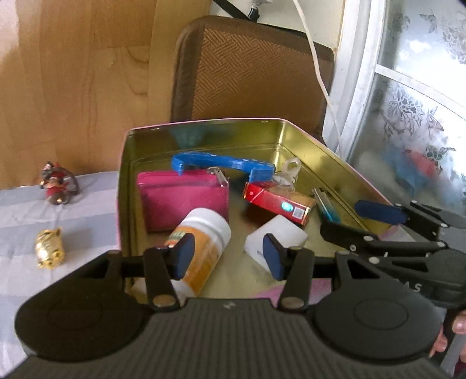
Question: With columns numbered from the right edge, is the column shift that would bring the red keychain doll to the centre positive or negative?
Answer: Negative

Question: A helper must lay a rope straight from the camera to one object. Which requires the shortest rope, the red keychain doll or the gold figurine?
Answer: The gold figurine

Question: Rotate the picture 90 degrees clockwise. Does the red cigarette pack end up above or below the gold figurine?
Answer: Below

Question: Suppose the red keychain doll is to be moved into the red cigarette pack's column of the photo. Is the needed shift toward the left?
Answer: No

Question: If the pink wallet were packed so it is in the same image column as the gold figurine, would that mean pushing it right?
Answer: No

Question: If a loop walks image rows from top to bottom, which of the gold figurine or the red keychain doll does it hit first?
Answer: The red keychain doll

